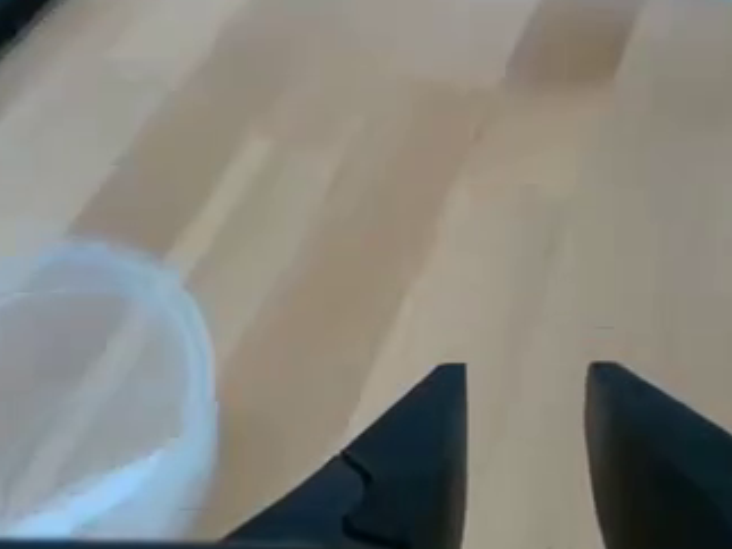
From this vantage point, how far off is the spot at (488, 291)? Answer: Maybe 26.7 cm.
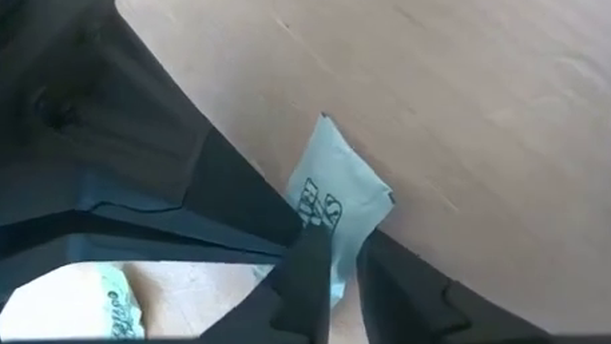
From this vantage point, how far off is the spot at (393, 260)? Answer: Maybe 8.4 cm.
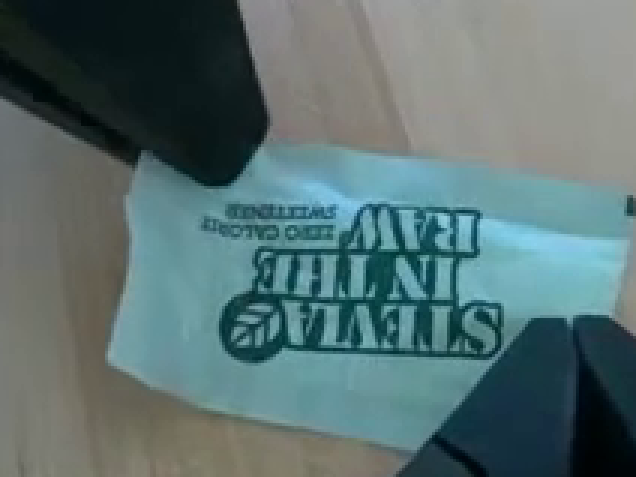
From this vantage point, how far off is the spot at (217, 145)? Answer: Maybe 11.7 cm.
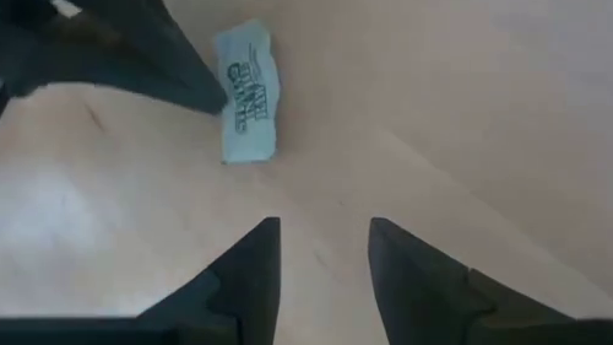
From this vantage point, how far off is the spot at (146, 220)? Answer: Maybe 21.1 cm.
